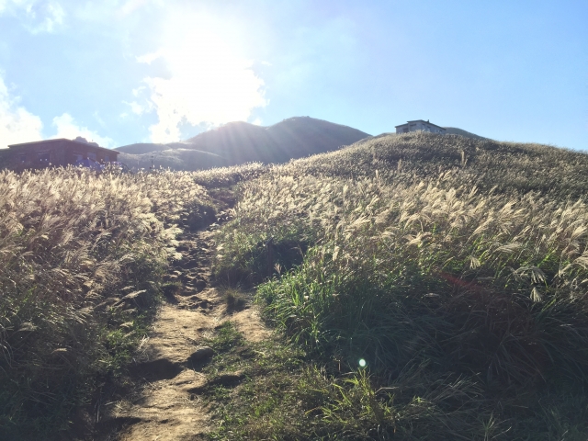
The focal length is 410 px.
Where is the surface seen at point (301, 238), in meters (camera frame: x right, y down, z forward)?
(0.17, 0.40, 9.07)

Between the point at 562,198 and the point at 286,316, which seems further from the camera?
the point at 562,198

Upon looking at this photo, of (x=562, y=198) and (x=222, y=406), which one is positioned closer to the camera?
(x=222, y=406)

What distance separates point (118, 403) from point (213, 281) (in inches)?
163

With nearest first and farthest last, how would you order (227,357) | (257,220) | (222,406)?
(222,406) → (227,357) → (257,220)

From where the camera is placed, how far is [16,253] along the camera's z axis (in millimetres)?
4836

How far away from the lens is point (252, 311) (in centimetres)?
641

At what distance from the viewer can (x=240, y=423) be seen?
383cm

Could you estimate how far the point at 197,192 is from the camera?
16.6m

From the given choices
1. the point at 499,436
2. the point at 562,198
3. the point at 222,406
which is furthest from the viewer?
the point at 562,198

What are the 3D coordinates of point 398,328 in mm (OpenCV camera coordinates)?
(1234, 1278, 4809)

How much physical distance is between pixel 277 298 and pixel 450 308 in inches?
101

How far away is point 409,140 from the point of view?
32.4 metres

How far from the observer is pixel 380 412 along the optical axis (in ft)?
11.5

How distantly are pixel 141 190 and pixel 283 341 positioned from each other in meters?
8.93

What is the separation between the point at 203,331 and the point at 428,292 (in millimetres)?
3203

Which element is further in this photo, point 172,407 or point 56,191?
point 56,191

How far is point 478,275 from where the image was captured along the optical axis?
17.2 ft

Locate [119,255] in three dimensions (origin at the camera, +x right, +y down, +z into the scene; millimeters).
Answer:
(-2960, 601, 6906)

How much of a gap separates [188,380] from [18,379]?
1649 millimetres

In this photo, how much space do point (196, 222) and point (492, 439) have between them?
11102 mm

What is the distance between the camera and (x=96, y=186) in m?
9.55

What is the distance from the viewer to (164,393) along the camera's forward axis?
4.40m
